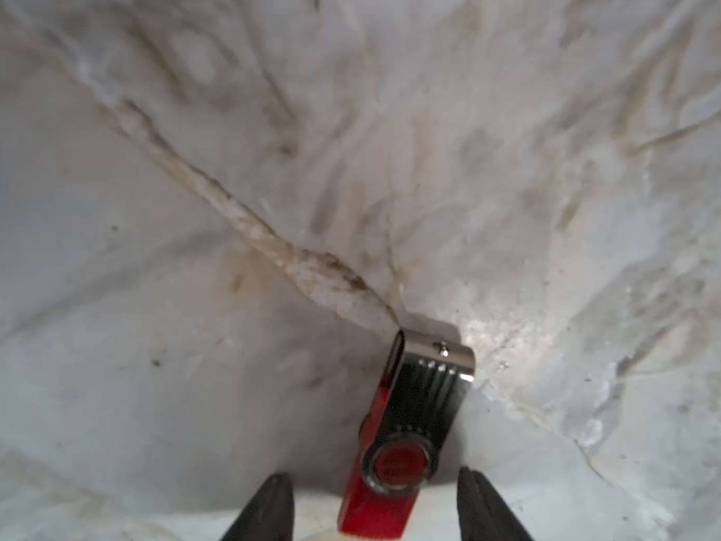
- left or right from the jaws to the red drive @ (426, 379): right
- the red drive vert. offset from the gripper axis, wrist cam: 3.6 centimetres up
